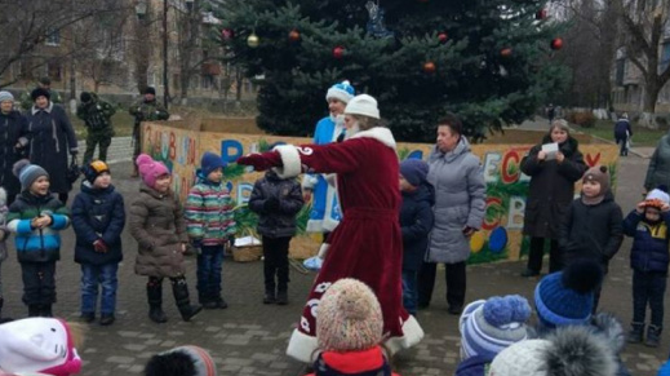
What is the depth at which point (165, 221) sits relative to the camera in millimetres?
7204

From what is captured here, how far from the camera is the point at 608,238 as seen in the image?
6911 millimetres

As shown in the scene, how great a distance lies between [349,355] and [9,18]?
2358 cm

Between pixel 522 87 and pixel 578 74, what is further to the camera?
pixel 578 74

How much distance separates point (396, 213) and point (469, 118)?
18.6 feet

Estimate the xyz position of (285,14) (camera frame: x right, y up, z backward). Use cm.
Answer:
(-66, 235, -1047)

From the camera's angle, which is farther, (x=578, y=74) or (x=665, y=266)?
(x=578, y=74)

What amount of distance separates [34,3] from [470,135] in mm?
16824

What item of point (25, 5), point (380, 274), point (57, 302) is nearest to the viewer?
point (380, 274)

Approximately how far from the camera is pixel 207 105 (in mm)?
61253

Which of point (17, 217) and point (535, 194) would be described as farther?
point (535, 194)

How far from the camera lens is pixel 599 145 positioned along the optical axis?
10.9m

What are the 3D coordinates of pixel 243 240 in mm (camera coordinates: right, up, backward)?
(-1170, -678, -9742)

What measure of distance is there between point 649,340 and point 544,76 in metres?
5.55

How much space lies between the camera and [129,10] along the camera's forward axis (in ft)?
115

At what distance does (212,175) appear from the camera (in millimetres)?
7669

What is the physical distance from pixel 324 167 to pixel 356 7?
687cm

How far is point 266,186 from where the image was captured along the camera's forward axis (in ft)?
26.1

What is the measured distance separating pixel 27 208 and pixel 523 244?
630 cm

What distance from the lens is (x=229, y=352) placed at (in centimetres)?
644

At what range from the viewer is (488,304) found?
10.6 feet

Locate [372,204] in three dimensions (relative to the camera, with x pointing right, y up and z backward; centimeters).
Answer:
(26, -12, -531)

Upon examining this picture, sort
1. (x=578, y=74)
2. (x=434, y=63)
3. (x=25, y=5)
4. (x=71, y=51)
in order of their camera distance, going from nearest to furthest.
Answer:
1. (x=434, y=63)
2. (x=25, y=5)
3. (x=71, y=51)
4. (x=578, y=74)
